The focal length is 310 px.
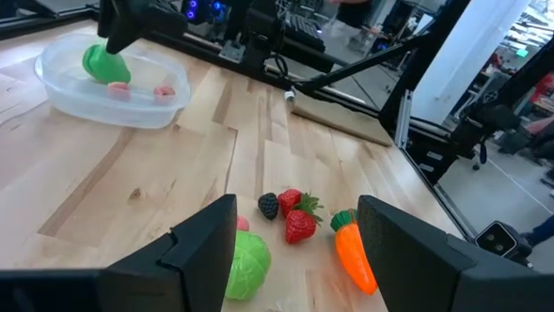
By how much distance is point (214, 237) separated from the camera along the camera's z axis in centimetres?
7.8

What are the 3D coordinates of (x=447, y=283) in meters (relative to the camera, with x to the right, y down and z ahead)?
(0.034, 0.026, 0.062)

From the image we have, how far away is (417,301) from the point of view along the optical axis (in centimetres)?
7.3

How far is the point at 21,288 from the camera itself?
0.034m

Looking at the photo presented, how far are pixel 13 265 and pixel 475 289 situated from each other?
0.839 feet

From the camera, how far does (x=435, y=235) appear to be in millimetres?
75

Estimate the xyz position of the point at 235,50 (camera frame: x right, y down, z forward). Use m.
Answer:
(-0.103, -0.263, 0.756)

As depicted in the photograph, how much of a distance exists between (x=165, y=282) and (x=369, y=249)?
0.067 metres

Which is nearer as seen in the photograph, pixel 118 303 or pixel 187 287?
pixel 118 303

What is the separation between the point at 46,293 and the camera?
35 millimetres

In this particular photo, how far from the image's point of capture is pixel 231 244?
9.6 cm

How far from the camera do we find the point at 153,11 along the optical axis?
1.021 feet

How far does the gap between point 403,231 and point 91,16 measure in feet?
2.480

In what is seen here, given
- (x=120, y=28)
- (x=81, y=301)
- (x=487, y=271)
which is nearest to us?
(x=81, y=301)

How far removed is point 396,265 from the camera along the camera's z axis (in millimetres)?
82

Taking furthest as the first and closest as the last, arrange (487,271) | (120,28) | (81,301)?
(120,28) > (487,271) > (81,301)

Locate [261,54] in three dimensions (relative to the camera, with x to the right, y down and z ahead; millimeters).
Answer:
(-36, -225, 677)

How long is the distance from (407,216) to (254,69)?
2.134 ft

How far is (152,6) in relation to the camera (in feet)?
1.016

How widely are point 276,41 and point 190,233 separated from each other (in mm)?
654

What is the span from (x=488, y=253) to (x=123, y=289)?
72 millimetres

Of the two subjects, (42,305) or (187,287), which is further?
(187,287)
